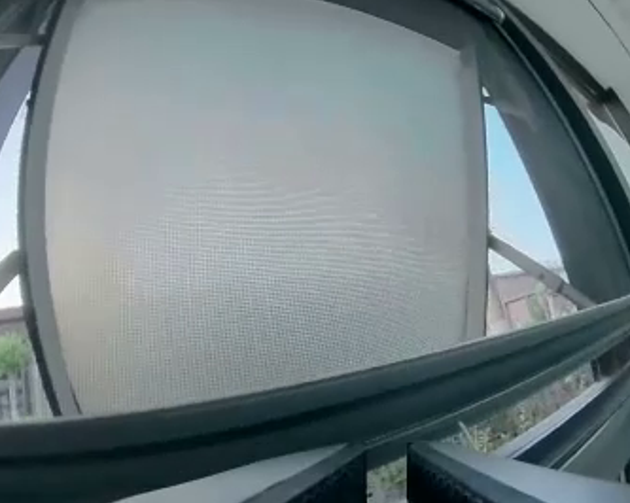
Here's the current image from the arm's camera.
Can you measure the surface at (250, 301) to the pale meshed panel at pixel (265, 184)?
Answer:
It comes to 18 centimetres.
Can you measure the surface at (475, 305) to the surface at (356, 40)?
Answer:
It comes to 59 centimetres.
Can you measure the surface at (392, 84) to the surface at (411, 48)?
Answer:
It comes to 12 centimetres.
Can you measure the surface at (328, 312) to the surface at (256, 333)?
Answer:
It comes to 12 centimetres.
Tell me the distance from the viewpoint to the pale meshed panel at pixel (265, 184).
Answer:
Depth: 45 centimetres.
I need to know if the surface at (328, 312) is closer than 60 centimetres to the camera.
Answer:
yes
